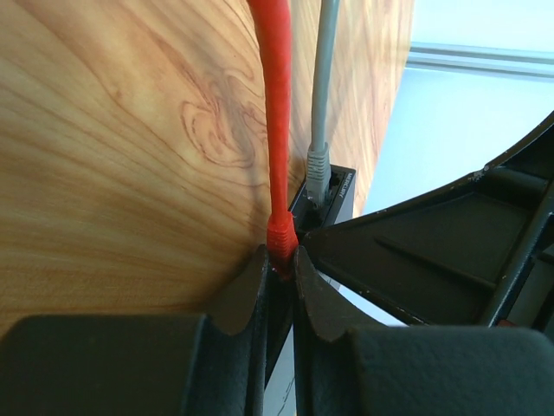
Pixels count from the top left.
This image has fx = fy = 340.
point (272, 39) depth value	7.4 cm
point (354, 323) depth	7.2 cm
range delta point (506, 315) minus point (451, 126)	-41.4 cm
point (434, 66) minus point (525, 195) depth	43.1 cm
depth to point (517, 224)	11.7 cm
